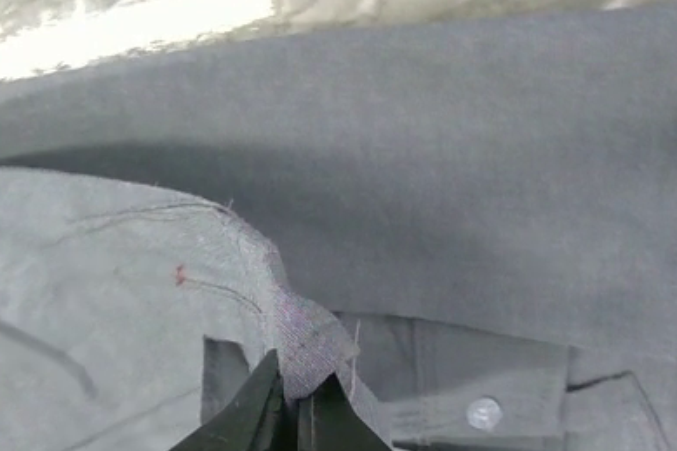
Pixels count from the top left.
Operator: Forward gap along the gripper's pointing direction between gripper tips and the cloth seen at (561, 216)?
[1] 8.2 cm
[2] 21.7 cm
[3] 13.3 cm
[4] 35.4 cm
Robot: 1
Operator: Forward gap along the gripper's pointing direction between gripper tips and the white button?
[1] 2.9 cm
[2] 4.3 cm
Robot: 2
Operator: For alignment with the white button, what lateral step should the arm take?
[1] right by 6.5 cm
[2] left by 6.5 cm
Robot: 1
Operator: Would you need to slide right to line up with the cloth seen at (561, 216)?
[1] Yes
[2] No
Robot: 1
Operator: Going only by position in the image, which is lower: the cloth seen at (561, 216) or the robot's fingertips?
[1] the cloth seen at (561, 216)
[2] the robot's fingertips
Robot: 2
